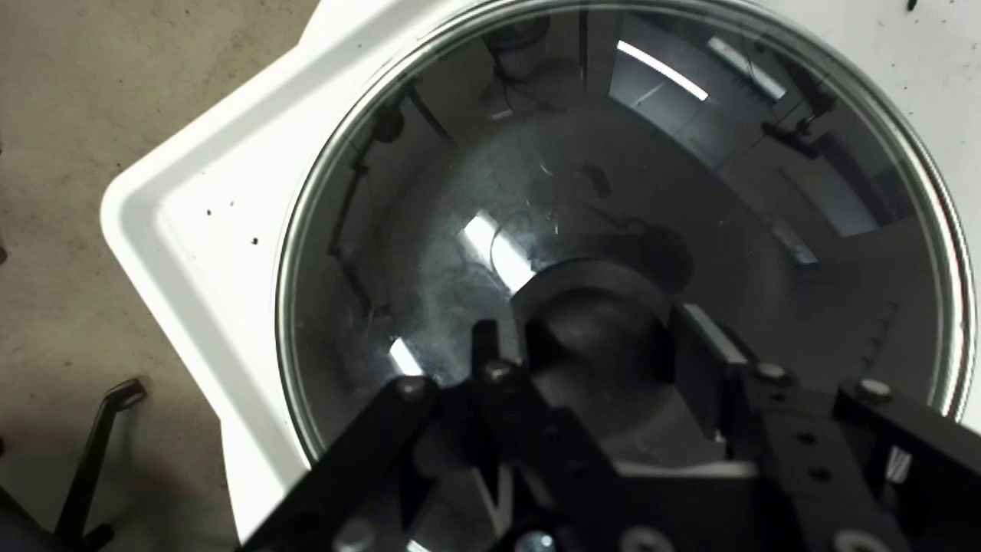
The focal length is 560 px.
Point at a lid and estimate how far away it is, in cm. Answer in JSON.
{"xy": [645, 136], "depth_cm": 23.7}
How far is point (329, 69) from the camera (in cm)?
31.6
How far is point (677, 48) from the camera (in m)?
0.223
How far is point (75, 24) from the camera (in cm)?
106.6
